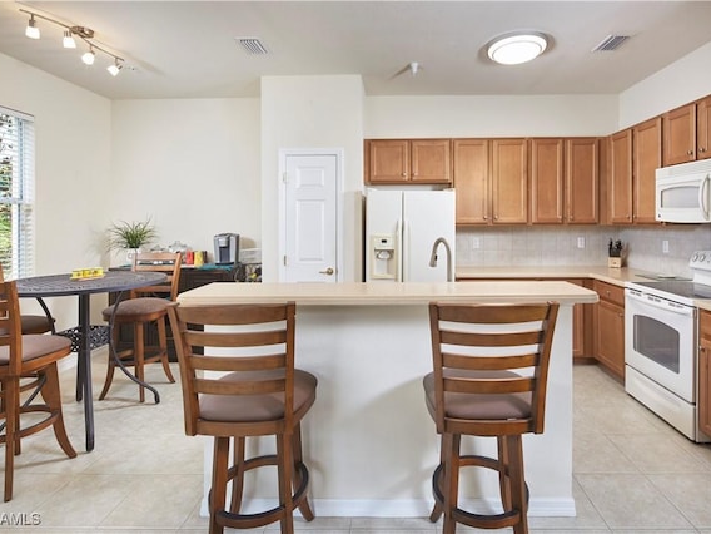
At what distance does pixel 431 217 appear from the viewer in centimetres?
389

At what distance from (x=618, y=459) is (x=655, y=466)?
0.56 feet

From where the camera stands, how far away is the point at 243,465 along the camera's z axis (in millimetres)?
1796

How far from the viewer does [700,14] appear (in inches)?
112

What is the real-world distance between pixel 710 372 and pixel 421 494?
1.85 meters

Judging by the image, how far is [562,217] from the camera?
14.6 feet

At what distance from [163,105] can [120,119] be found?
486 millimetres

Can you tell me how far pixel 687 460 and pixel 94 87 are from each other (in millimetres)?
5530

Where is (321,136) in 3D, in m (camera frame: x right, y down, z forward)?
(-0.32, -1.20, 4.09)

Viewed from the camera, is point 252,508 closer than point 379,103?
Yes

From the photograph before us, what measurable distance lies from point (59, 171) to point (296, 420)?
12.6 feet

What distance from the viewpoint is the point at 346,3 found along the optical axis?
8.87 feet

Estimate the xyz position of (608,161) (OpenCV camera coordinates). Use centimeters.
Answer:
(248, -104, 437)

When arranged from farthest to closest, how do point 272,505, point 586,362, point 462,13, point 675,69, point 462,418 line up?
1. point 586,362
2. point 675,69
3. point 462,13
4. point 272,505
5. point 462,418

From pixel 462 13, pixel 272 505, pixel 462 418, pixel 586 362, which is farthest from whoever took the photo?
pixel 586 362

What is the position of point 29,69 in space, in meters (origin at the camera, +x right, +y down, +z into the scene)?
(-2.76, -1.67, 3.76)

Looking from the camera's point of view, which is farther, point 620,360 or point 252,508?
point 620,360

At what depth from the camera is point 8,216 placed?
144 inches

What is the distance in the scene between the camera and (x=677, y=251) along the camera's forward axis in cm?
384

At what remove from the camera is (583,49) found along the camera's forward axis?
339 centimetres

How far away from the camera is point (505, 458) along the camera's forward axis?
1.82 metres

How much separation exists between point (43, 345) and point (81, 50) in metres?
2.42

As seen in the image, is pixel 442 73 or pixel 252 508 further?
pixel 442 73
